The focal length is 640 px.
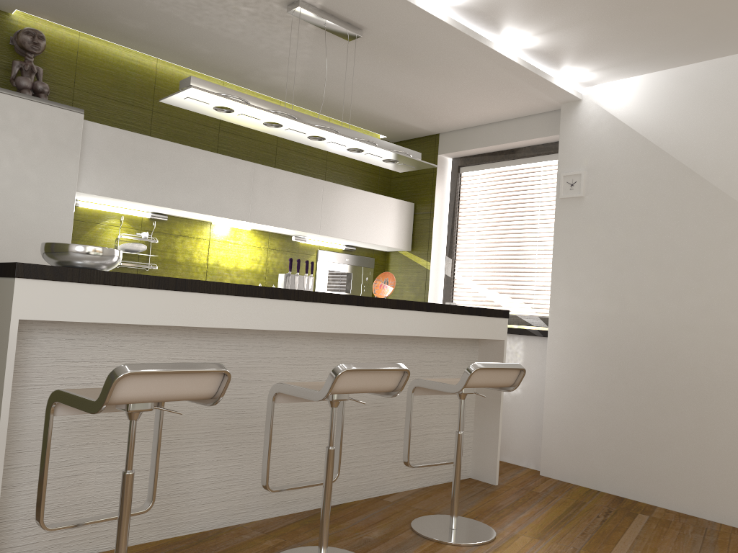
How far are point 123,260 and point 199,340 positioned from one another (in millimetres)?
1687

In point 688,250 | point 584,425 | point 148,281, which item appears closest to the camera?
point 148,281

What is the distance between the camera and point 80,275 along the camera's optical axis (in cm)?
233

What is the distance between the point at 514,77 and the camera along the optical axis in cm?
421

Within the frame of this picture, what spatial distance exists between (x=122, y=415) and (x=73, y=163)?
5.48ft

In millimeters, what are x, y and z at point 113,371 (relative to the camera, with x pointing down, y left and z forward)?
(266, 713, 1783)

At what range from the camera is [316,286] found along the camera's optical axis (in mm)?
5391

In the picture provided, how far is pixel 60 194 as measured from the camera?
3.56m

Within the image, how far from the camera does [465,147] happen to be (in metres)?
5.40

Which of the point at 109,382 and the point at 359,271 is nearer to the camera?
the point at 109,382

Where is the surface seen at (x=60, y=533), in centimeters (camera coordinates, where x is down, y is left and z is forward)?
(100, 120, 249)

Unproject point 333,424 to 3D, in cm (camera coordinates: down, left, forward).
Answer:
(61, 15, 263)

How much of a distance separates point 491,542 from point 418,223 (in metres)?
3.19

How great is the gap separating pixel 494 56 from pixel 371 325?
1.85 metres

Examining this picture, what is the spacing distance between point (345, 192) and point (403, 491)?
7.95 ft

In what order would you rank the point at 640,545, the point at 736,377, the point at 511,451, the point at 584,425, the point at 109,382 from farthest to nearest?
the point at 511,451 → the point at 584,425 → the point at 736,377 → the point at 640,545 → the point at 109,382

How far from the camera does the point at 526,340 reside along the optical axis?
481 cm

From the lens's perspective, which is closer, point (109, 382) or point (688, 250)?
point (109, 382)

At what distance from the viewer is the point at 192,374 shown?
1.97 m

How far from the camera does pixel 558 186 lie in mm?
4602

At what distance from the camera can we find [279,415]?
10.5 ft

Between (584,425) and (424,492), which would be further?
(584,425)

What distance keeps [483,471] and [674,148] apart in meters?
2.40
